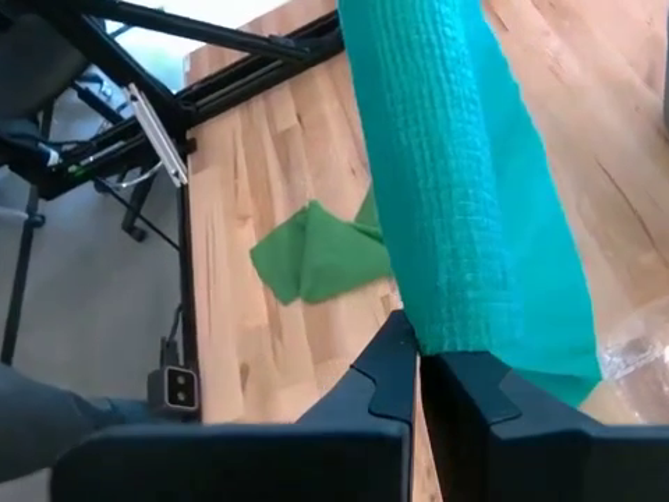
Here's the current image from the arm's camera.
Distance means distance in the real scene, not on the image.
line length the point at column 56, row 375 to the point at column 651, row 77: 196.7 centimeters.
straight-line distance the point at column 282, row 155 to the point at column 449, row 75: 55.6 centimeters.
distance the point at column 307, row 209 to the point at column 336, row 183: 5.1 centimeters.
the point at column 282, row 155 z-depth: 63.2 centimeters.
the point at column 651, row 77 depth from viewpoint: 45.6 centimeters.
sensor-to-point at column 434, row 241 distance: 8.7 centimeters.
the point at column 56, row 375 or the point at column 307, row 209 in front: The point at column 307, row 209.
